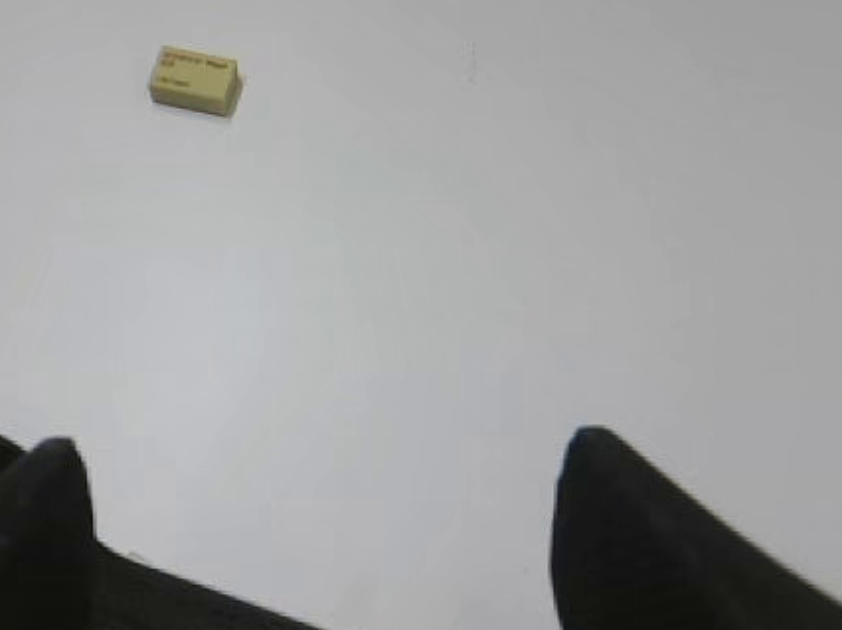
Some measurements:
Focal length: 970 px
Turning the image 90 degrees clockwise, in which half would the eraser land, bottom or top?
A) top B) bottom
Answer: A)
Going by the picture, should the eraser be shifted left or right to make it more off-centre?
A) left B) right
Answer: A)
